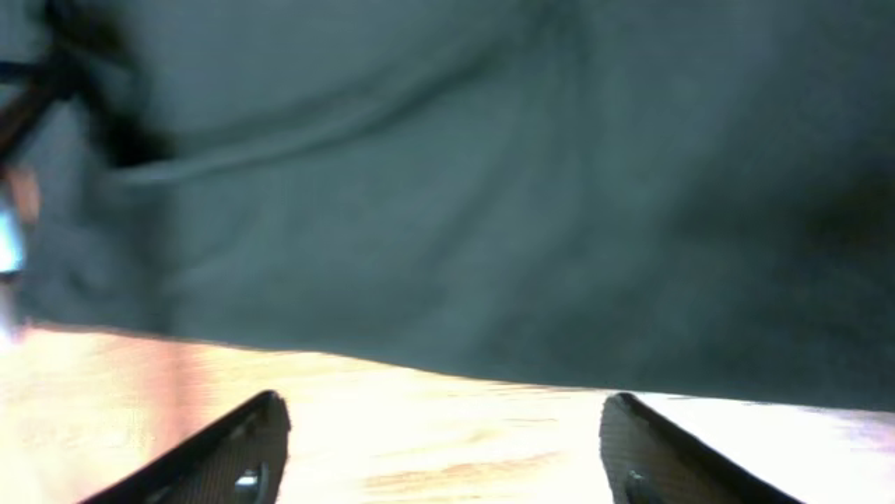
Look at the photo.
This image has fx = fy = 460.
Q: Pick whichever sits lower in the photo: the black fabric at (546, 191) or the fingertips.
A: the fingertips
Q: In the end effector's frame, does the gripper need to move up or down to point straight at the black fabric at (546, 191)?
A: up
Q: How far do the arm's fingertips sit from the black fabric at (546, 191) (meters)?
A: 0.092
